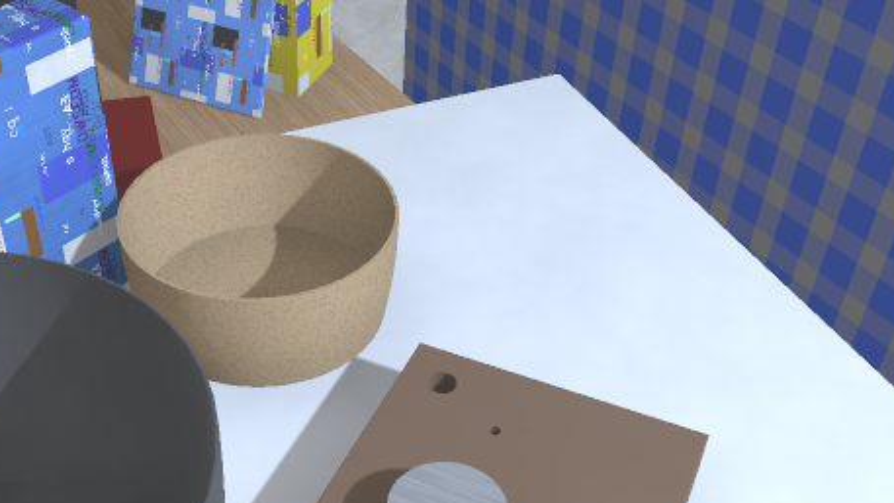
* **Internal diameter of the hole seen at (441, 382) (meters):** 0.014
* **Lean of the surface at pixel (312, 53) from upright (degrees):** 0
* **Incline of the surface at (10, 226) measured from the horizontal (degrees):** 90
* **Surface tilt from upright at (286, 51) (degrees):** 0
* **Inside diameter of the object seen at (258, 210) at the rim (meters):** 0.141
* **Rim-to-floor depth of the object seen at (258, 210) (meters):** 0.059
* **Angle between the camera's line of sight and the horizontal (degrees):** 38
